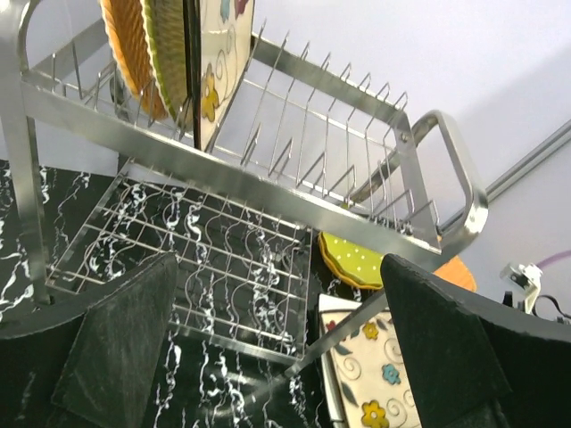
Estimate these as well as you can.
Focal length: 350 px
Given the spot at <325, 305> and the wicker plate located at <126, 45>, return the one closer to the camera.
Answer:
the wicker plate located at <126, 45>
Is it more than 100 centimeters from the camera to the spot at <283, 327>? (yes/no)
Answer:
no
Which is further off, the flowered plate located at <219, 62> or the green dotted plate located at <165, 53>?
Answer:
the flowered plate
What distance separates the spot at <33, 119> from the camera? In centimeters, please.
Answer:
26.3 centimeters
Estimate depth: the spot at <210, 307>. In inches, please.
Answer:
23.0 inches
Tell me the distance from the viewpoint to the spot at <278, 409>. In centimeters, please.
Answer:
52.9 centimeters
